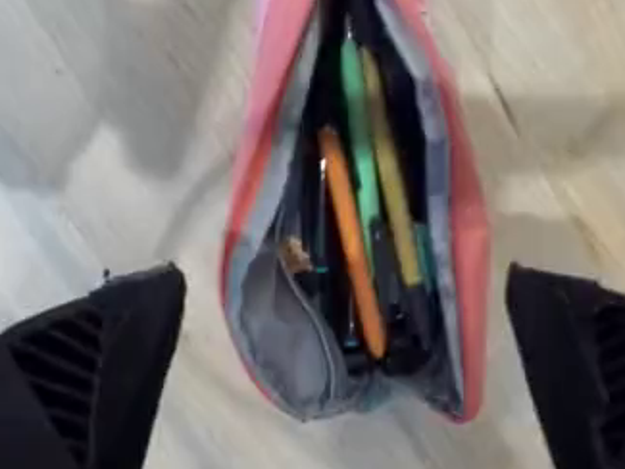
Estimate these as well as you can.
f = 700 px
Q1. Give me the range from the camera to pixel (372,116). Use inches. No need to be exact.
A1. approx. 13 inches

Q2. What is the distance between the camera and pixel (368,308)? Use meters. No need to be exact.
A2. approx. 0.34 meters

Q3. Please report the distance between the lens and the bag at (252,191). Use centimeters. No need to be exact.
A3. approx. 28 centimeters

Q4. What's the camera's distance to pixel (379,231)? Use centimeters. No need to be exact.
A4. approx. 33 centimeters

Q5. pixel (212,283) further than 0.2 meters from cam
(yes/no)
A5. yes

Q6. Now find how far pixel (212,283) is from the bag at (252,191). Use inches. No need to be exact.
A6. approx. 5 inches

